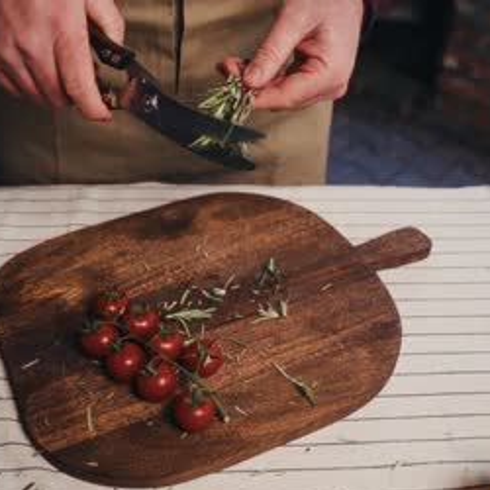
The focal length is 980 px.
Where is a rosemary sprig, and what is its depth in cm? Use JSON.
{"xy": [228, 110], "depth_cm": 98.5}
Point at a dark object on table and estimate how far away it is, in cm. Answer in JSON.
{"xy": [159, 273], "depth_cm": 94.0}
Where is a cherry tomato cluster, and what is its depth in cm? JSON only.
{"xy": [151, 357], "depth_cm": 84.4}
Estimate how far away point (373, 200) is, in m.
1.061
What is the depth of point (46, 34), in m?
0.876
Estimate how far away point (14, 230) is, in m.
1.012
